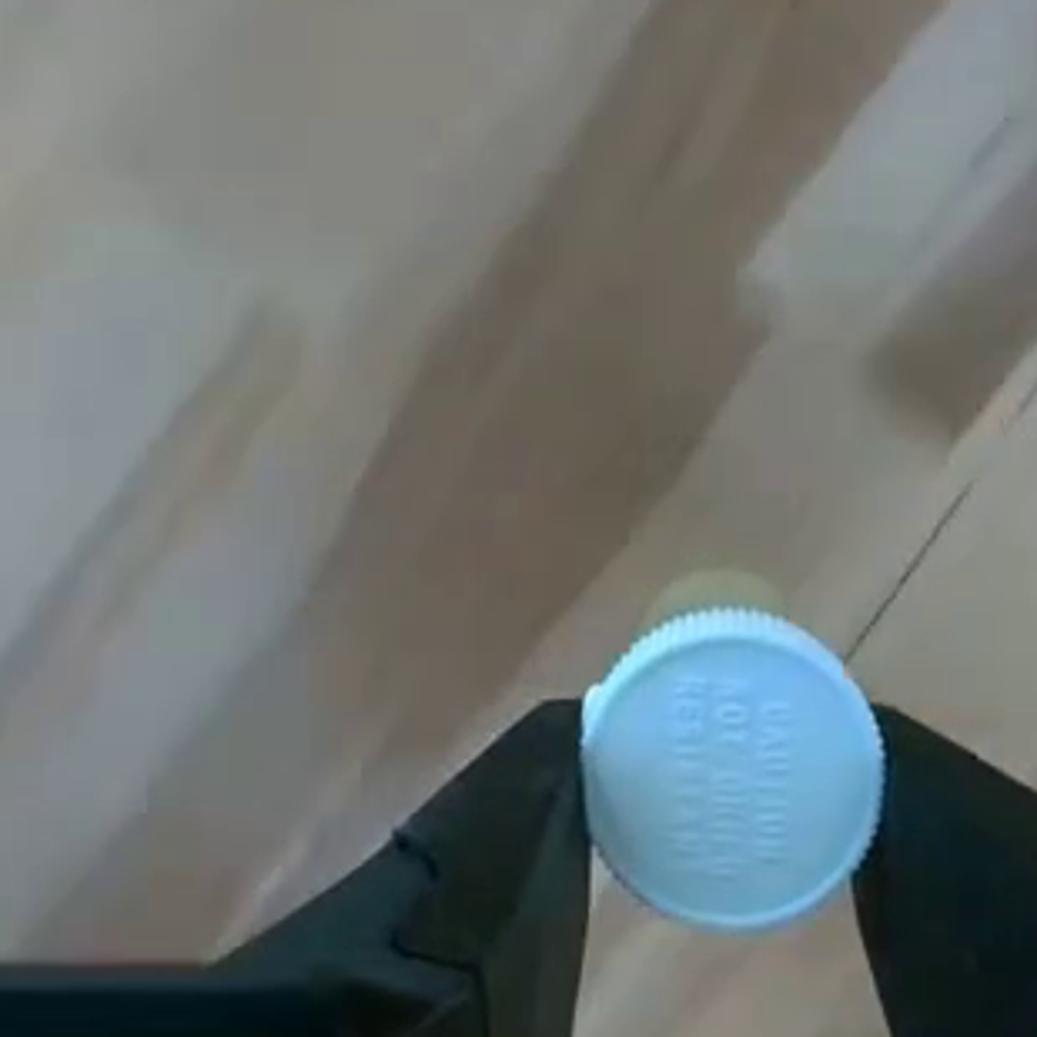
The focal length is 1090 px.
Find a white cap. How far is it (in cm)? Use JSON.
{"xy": [730, 771], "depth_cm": 9.2}
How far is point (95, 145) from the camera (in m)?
0.166
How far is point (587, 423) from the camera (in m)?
0.171
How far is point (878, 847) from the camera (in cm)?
9.2
